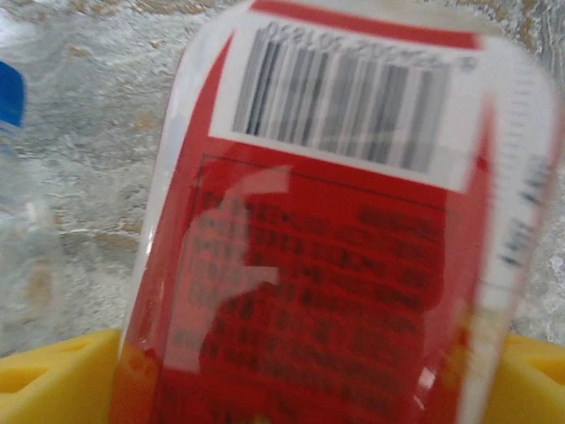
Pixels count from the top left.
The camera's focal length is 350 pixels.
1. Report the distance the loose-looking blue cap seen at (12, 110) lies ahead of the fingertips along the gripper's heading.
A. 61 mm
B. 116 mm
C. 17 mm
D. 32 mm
D
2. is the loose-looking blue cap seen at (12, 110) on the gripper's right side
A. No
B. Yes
A
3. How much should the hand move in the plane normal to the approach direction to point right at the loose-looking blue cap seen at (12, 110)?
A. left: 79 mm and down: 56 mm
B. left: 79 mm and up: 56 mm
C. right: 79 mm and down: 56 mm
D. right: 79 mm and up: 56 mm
B
